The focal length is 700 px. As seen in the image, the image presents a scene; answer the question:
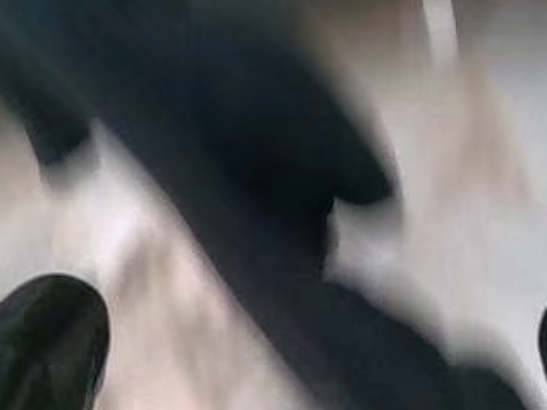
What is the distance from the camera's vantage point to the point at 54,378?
0.08 m

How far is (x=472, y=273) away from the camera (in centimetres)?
86.3

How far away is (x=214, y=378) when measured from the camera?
0.91 m

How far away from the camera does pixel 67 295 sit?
0.09 meters

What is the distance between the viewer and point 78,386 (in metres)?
0.09
